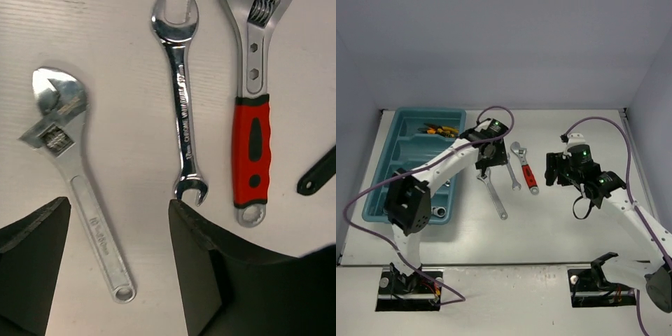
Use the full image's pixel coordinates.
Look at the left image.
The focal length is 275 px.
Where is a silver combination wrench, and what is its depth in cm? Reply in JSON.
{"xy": [181, 105], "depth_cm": 23.2}
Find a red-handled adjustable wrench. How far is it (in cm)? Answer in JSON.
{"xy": [251, 140], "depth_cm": 24.0}
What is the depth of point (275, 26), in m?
0.214
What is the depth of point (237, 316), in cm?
6.4
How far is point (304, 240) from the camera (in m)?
0.308
